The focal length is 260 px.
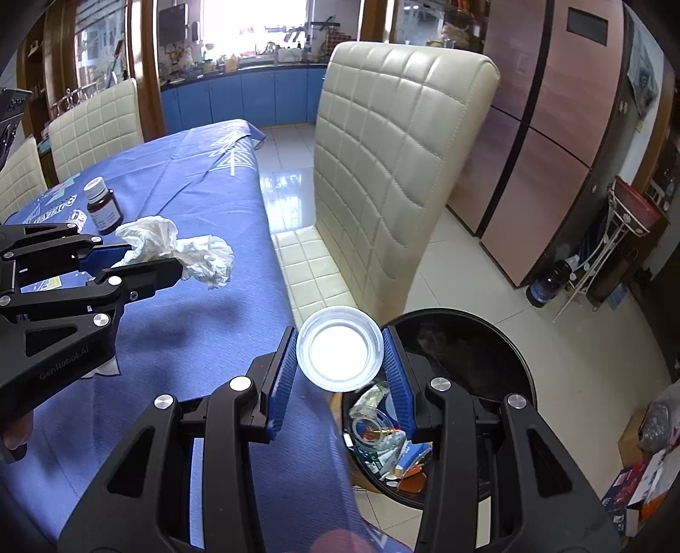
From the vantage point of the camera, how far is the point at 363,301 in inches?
20.85

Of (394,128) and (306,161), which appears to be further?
(306,161)

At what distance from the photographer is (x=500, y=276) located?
132.0 cm

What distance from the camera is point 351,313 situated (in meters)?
0.13

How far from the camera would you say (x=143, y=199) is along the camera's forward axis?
0.29 m

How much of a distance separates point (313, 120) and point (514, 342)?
121.96 inches

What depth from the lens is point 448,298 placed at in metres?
1.19

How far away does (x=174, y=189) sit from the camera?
308 mm

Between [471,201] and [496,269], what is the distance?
1.476ft

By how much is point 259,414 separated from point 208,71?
3.65 metres

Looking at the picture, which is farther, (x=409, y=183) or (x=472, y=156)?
(x=472, y=156)

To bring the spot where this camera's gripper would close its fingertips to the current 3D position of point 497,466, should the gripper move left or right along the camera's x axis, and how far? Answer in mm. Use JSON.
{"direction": "right", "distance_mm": 46}

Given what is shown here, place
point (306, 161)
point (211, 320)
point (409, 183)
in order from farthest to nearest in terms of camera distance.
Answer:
1. point (306, 161)
2. point (409, 183)
3. point (211, 320)

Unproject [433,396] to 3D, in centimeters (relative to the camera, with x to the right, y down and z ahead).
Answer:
(3.0, 3.9, 7.3)

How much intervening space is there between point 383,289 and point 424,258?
3.382 feet

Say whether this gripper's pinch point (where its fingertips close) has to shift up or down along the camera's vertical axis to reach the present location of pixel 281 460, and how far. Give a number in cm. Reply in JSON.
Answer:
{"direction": "down", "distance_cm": 7.5}

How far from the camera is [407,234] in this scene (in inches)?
12.83

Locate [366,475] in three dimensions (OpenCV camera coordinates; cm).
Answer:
(2.3, 16.8, 16.9)

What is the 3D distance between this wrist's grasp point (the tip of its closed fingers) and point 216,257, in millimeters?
88

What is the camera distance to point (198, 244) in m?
0.14

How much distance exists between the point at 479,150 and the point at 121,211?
164.7 centimetres

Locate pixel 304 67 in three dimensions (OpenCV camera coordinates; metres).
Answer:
(-0.397, -2.348, 2.301)

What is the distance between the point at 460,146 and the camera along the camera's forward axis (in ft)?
0.76

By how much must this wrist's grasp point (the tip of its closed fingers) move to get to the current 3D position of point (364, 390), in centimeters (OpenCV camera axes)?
(4.2, 16.3, 28.6)

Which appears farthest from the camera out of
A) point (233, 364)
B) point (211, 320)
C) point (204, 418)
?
point (211, 320)

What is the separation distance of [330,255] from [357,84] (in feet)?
1.39

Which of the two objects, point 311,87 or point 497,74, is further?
point 311,87
